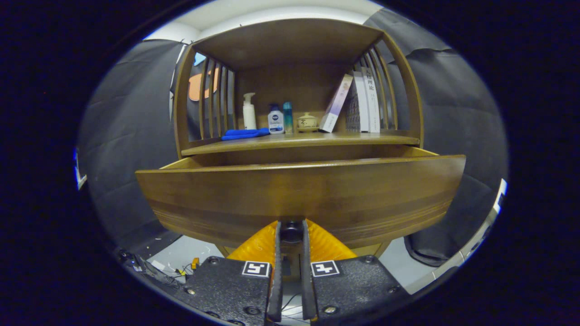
Seen from the camera, the white pump bottle located at (249, 112) lies at a depth of 50.0 centimeters.
Relative to the countertop located at (362, 139), the blue cloth located at (244, 133) is further back by 21.1 centimeters.
The distance between the lens and the small dark round knob located at (291, 231) is 12.7 centimeters.
